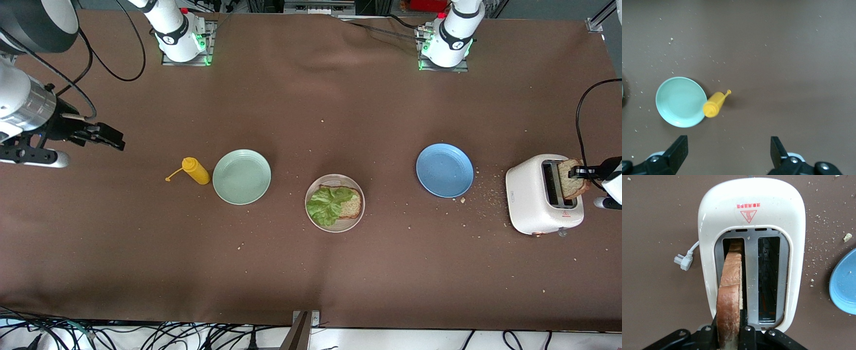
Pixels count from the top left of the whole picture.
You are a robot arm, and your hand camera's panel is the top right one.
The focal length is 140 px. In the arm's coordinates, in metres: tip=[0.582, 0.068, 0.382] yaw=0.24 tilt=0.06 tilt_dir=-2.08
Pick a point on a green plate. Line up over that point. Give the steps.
Green plate: at (680, 102)
Spot straight below the gripper: (739, 88)
Error right in the image ≈ -0.233 m
Error up in the image ≈ -0.054 m
Image right, in the arm's axes = (cos(yaw), sin(yaw)) = (cos(0.24), sin(0.24)) = (0.971, 0.238)
Image up, in the arm's axes = (-sin(yaw), cos(yaw)) = (-0.238, 0.971)
Move = error right · image right + error up · image up = -0.233 · (0.971, 0.238) + (-0.054) · (-0.238, 0.971) = (-0.213, -0.108) m
New position = tip + move = (0.582, 0.068) + (-0.213, -0.108) = (0.369, -0.040) m
Distance to move = √((-0.213)² + (-0.108)²) = 0.239 m
Already lined up (within 0.02 m)? 0.239 ≥ 0.02, so no
